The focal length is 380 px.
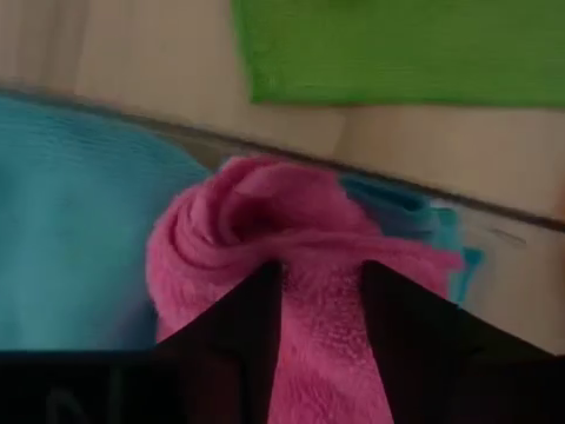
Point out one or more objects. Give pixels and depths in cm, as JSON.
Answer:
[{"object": "pink towel", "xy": [320, 353], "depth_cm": 12.4}, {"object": "blue towel", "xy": [32, 200], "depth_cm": 16.0}]

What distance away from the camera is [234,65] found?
150 millimetres

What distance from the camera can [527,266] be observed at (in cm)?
16.4

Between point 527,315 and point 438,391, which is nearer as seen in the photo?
point 438,391

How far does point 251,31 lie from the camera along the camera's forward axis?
0.475ft

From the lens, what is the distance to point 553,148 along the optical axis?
0.153m

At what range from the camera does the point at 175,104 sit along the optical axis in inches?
6.08

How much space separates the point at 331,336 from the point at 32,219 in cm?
13.2

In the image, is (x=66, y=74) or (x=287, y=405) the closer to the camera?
(x=287, y=405)

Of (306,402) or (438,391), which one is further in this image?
(306,402)

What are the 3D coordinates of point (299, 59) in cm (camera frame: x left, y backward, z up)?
(-0.7, -14.6, 5.8)

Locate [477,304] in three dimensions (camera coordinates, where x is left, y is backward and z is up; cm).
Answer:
(-8.8, -16.9, -4.2)

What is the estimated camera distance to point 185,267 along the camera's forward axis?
122mm

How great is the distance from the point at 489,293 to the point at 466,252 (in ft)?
0.076

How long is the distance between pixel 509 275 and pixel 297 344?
10.5cm

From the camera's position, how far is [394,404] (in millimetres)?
80

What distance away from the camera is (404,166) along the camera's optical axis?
0.157 meters

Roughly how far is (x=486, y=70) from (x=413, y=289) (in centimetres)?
10.5
